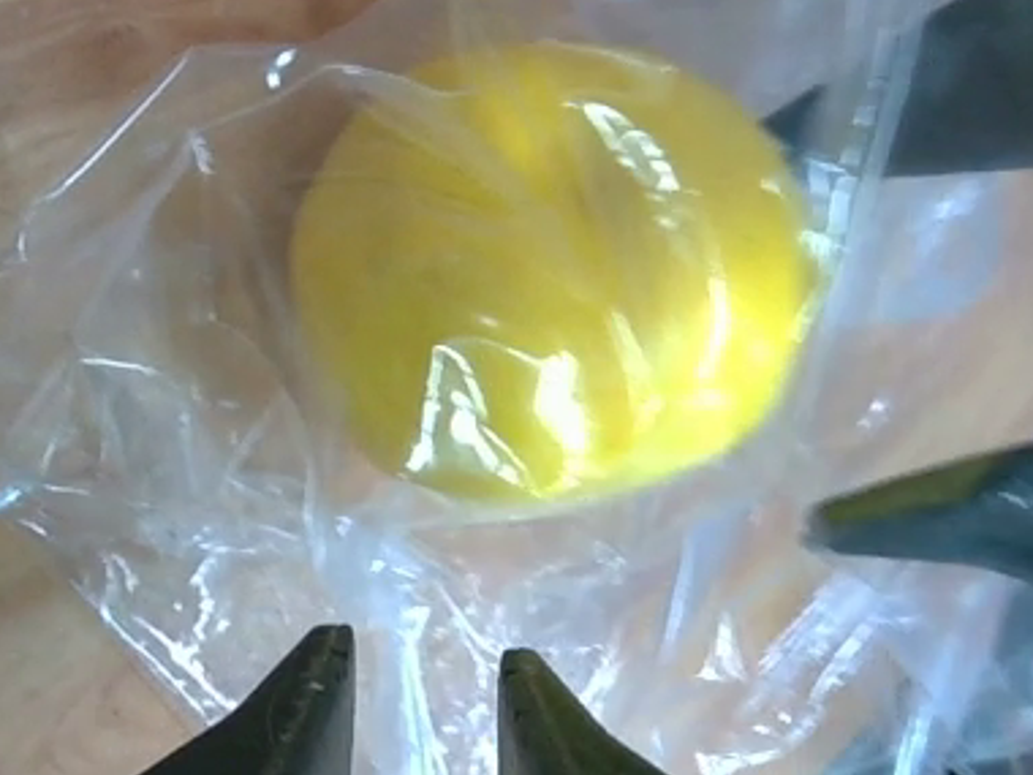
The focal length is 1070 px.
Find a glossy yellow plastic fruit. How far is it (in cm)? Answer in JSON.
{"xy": [553, 273], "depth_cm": 14.2}
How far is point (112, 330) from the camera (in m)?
0.156
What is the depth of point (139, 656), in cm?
17.2
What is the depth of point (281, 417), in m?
0.180
